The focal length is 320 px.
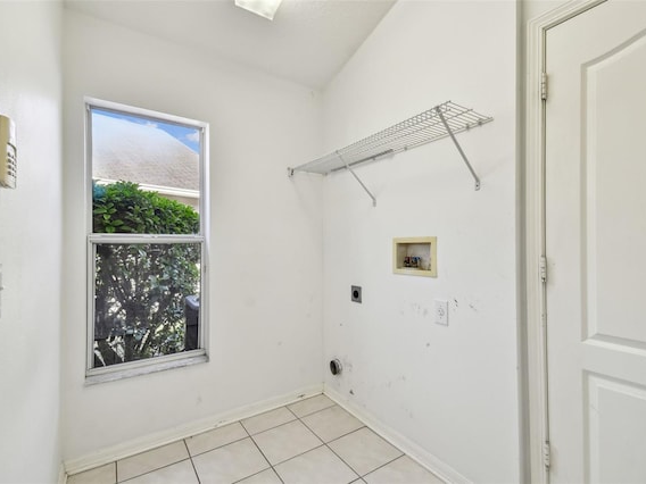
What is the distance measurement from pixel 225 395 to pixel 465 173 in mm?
2126

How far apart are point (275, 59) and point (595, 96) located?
6.41ft

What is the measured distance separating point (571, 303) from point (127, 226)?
2369 millimetres

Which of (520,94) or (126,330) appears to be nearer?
(520,94)

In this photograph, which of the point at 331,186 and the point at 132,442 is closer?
the point at 132,442

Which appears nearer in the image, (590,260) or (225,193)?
(590,260)

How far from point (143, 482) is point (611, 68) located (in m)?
2.85

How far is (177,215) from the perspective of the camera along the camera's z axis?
2.23 meters

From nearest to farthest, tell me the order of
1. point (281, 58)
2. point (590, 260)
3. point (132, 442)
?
point (590, 260) < point (132, 442) < point (281, 58)

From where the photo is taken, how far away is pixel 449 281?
1.70 m

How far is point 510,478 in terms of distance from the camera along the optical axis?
1432 millimetres

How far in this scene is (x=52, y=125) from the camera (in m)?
1.53

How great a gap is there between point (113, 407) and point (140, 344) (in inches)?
14.3

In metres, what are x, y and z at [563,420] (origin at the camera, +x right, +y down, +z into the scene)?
(0.99, 0.73, 1.30)

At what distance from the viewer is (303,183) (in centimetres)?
265

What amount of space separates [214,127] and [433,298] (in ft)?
6.00

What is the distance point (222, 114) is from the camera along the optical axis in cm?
230

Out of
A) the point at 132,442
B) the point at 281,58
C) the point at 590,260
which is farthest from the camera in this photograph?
the point at 281,58

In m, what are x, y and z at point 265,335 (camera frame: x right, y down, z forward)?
(-0.43, 0.71, 2.47)

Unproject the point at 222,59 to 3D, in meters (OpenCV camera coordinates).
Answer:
(-0.71, -1.28, 2.30)

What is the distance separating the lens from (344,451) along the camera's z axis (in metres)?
1.97

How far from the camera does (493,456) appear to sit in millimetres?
1502

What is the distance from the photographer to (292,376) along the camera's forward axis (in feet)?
8.51
